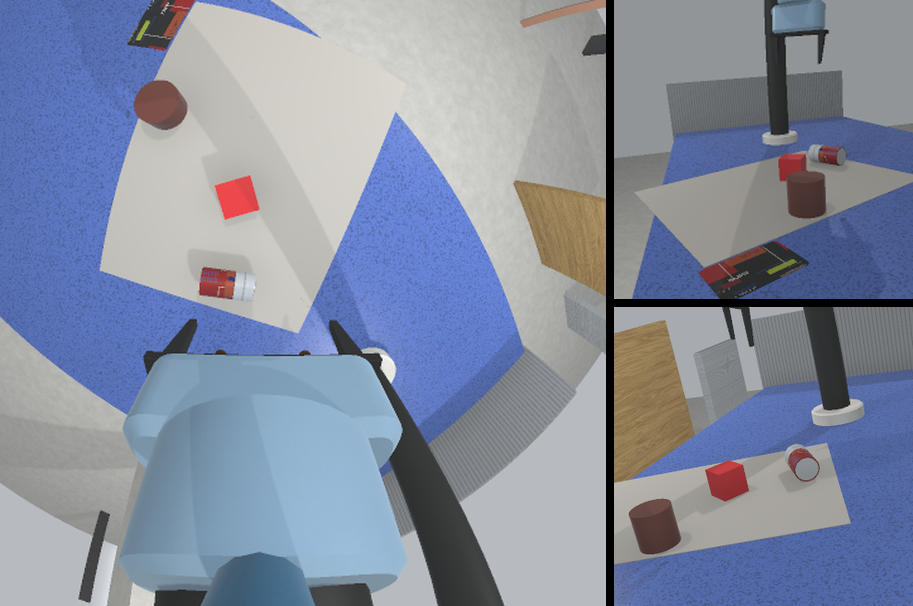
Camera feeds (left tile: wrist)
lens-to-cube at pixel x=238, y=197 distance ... 265 mm
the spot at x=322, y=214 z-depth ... 325 mm
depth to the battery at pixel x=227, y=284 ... 304 mm
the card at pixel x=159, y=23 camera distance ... 187 mm
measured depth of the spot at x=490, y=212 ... 1303 mm
